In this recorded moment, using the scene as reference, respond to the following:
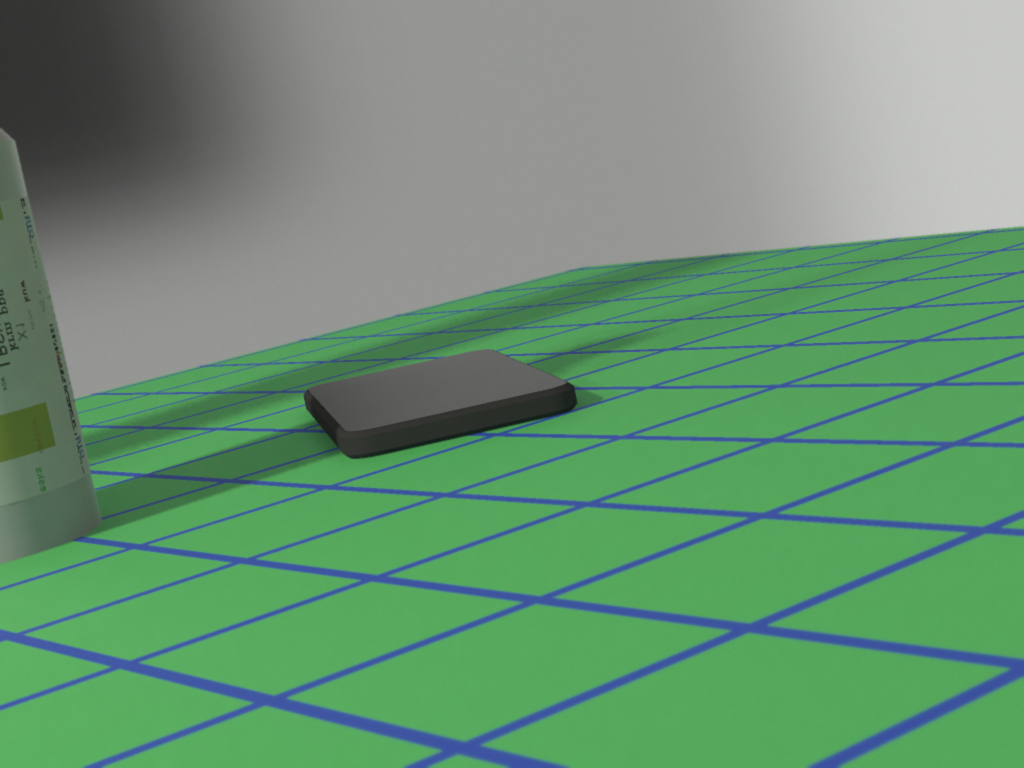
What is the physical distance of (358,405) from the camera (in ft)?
2.125

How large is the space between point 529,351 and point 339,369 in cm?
10.7

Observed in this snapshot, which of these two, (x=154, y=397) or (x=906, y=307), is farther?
(x=154, y=397)

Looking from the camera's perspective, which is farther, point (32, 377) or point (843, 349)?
point (843, 349)

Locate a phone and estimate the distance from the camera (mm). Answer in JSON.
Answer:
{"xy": [435, 402], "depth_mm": 618}

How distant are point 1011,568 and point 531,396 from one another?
27.5 cm

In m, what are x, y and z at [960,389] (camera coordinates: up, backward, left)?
(-0.001, -0.507, -0.113)

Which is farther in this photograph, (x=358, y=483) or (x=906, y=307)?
(x=906, y=307)

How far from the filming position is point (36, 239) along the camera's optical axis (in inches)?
21.95

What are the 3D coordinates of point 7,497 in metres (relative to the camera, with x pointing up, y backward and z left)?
(-0.030, -0.533, 0.134)

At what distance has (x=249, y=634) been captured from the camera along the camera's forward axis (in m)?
0.395

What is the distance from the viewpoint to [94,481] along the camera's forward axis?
2.149 feet

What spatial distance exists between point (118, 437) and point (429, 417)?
21.3 centimetres

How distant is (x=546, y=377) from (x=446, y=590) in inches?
9.08

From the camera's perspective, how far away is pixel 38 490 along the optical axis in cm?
54.0

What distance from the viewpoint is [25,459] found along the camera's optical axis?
53.7cm

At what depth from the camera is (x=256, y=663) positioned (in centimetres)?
37.0

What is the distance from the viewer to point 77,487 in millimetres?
553
